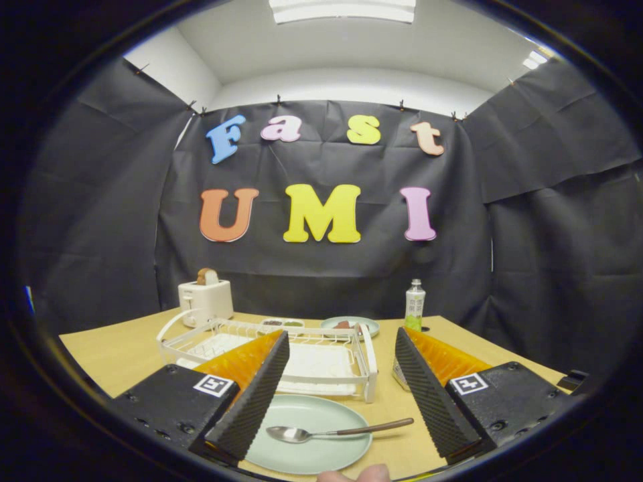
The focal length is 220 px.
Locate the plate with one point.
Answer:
[312,414]

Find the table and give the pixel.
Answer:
(109, 351)

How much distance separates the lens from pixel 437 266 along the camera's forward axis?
92.1 cm

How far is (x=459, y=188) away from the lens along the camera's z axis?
0.970m

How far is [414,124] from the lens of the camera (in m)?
1.046

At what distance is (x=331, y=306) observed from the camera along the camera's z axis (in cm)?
91.2

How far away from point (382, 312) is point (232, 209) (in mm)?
903

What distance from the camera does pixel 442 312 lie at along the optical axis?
0.884 m

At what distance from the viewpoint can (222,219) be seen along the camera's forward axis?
38.60 inches

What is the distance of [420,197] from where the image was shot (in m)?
0.974

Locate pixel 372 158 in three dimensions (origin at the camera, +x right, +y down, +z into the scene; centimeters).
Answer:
(25.2, -49.0, 102.2)

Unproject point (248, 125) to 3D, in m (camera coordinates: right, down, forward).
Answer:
(-0.456, -0.786, 1.054)

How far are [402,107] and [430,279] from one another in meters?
1.231

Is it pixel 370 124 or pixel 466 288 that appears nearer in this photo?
pixel 466 288

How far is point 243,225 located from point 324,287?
19.64 inches

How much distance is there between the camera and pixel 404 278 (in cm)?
92.0

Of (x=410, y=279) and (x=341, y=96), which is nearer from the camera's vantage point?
(x=410, y=279)

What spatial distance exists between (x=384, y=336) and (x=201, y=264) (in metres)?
0.891

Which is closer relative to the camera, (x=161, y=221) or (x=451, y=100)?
(x=161, y=221)
